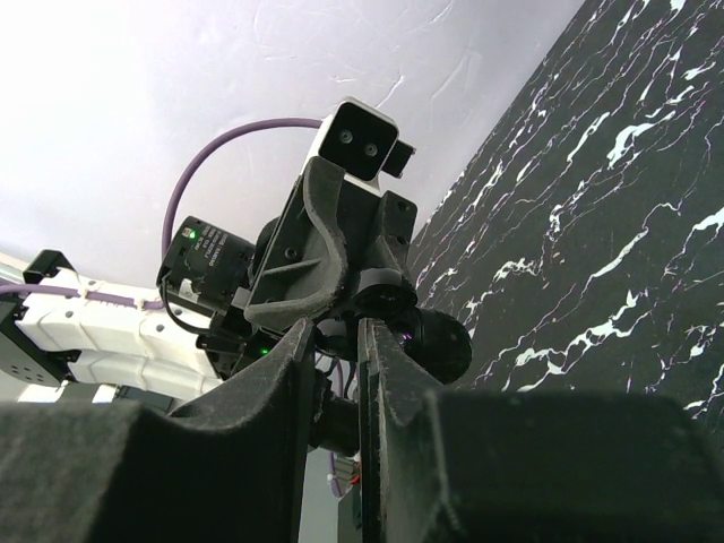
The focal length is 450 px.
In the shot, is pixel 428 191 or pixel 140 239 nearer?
pixel 428 191

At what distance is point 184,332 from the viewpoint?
1.213 feet

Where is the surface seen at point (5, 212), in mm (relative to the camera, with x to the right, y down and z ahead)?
(-569, -101, 700)

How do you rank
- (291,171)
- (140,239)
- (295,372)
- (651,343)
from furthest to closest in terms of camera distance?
(140,239) → (291,171) → (651,343) → (295,372)

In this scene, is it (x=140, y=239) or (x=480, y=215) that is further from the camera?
(x=140, y=239)

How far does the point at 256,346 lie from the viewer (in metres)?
0.34

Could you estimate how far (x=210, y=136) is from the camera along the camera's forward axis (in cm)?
64.1

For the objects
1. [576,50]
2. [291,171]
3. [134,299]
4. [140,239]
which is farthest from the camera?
[140,239]

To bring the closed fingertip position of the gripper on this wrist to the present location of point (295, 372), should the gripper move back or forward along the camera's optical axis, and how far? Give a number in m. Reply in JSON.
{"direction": "back", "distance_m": 0.055}

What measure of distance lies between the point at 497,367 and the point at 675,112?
0.24m

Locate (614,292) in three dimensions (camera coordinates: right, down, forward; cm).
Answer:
(17.4, 1.2, 30.5)

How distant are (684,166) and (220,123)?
0.56m

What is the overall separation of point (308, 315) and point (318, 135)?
0.15 meters

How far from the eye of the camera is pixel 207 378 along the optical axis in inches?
17.73

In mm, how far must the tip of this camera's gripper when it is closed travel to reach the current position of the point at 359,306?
13

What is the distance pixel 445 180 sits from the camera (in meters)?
0.67

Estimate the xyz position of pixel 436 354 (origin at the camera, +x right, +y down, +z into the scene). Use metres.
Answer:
(0.025, 0.027, 0.152)

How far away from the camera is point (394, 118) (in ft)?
2.06

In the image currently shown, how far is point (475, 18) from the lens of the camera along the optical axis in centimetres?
56.3

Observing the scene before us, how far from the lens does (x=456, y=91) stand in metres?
0.61

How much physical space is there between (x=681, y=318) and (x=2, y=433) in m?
0.31

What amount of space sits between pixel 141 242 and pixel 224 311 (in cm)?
49.8

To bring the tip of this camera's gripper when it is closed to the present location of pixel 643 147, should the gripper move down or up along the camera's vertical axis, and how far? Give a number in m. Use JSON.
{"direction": "up", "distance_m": 0.116}

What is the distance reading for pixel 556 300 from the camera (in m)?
0.35

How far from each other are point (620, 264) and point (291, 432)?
306mm

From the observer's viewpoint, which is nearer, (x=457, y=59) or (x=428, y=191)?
(x=457, y=59)

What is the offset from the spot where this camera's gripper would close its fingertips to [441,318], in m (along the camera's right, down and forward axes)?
(0.035, -0.002, 0.002)
